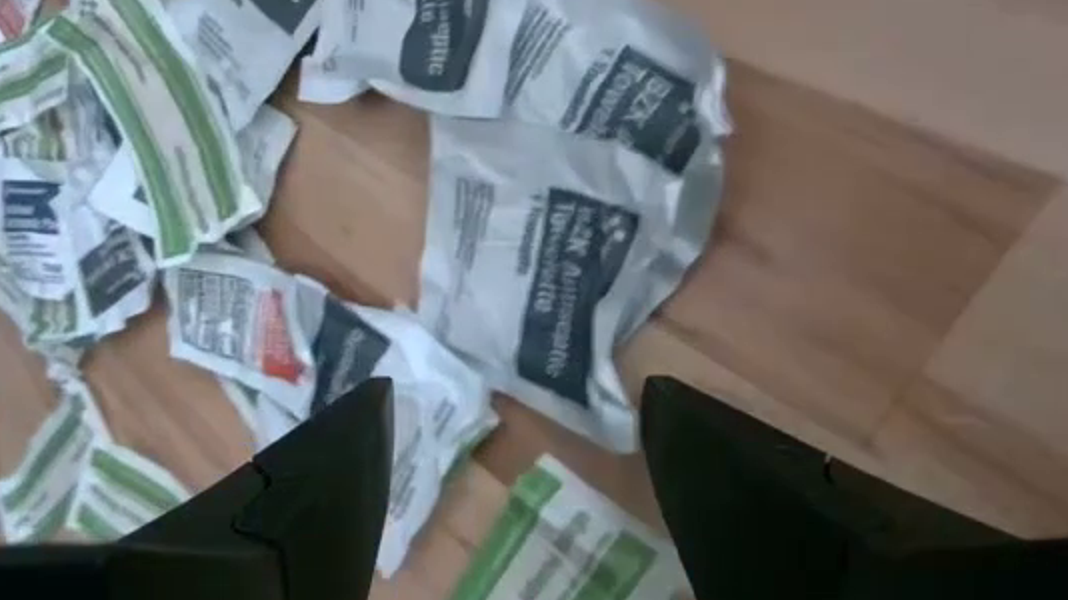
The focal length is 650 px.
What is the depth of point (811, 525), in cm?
6.3
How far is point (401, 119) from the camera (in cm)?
13.9
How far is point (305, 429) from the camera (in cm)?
8.4
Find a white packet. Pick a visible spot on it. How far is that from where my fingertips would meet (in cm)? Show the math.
Where the fingertips would meet: at (529, 399), depth ≈ 10.9 cm
White packet: at (567, 227), depth ≈ 11.6 cm
Ahead = object depth − fingertip depth = 11.6 − 10.9 = 0.7 cm
Right of the fingertips ≈ 0.7 cm
Down from the fingertips ≈ -3.0 cm
Straight-line distance = √(ahead² + right² + down²) = √(0.7² + 0.7² + (-3.0)²) = 3.2 cm
